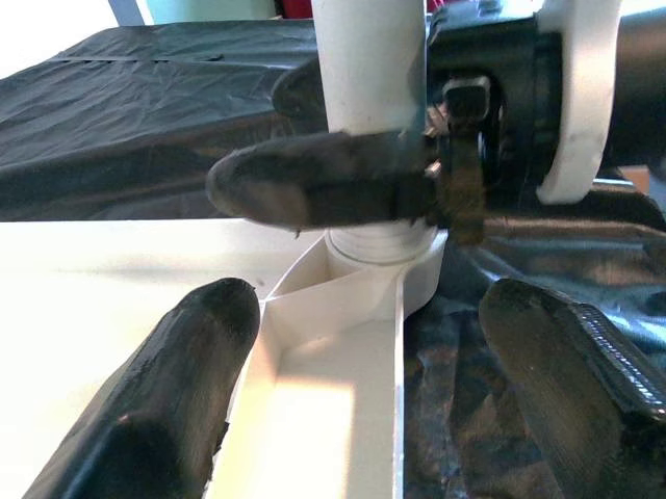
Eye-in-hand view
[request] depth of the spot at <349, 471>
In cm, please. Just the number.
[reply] 15
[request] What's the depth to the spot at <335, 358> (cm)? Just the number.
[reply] 19
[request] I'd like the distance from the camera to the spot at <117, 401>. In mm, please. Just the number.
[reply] 61
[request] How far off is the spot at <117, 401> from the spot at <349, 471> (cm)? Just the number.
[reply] 11
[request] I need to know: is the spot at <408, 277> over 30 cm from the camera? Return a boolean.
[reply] false
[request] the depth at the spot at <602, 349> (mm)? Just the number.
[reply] 66
